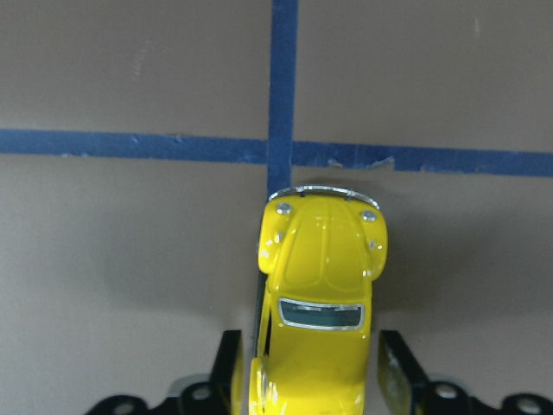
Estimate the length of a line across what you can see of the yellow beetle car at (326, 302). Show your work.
Physical size ≈ 3.8 cm
Edge pixels: (263, 298), (370, 305)
Apparent size = √((370 − 263)² + (305 − 298)²) = 107 px
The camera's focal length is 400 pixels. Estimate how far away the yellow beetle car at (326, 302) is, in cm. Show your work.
Distance = focal length × physical size / apparent size = 400 × 3.8 / 107 = 14.2 cm
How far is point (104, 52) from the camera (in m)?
0.156
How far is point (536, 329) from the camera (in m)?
0.177
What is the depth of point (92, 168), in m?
0.164
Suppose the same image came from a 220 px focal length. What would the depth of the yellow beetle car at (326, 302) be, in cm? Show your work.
Distance = focal length × physical size / apparent size = 220 × 3.8 / 107 = 7.8 cm
